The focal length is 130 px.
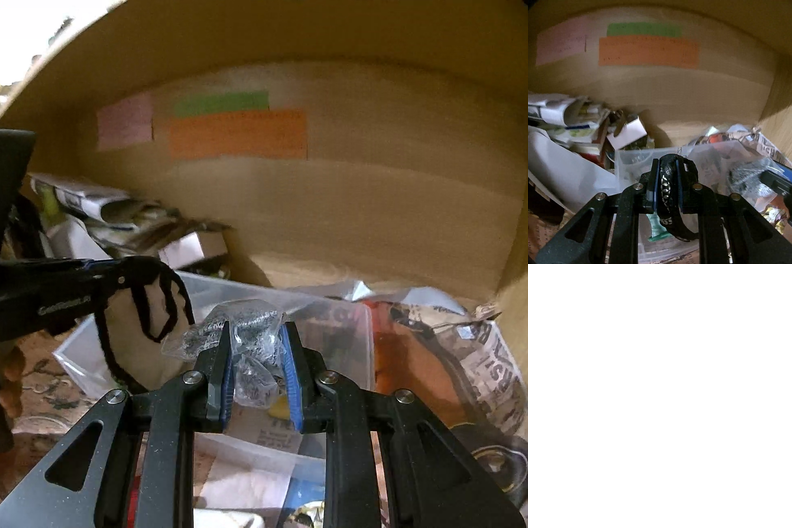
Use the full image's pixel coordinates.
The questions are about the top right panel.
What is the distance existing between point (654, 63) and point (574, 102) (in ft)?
0.574

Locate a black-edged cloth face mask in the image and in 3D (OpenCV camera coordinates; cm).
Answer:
(668,183), at (0.7, 4.1, 9.4)

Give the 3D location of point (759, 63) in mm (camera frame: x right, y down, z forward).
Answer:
(285, -202, 236)

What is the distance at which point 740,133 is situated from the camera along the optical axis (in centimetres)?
38.8

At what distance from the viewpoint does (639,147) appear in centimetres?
25.6

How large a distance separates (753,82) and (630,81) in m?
0.345

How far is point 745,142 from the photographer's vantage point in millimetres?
374

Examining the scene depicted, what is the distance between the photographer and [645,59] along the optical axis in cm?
21.7

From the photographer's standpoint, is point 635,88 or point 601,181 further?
point 635,88

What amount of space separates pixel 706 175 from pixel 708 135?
0.147 meters

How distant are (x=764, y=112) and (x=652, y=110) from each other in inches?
16.08

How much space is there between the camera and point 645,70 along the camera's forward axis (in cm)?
23.0

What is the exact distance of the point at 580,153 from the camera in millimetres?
184

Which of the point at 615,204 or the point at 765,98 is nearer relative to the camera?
the point at 615,204

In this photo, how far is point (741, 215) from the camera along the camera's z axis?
0.144 ft

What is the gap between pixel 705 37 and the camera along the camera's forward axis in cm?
19.7

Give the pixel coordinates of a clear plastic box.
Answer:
(648, 156)

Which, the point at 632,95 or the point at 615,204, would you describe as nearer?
the point at 615,204

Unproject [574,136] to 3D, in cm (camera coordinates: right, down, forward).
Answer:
(-12.7, 0.6, 15.4)

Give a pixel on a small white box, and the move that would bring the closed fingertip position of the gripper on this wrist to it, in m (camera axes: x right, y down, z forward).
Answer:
(628, 134), offset (-0.067, -0.030, 0.094)
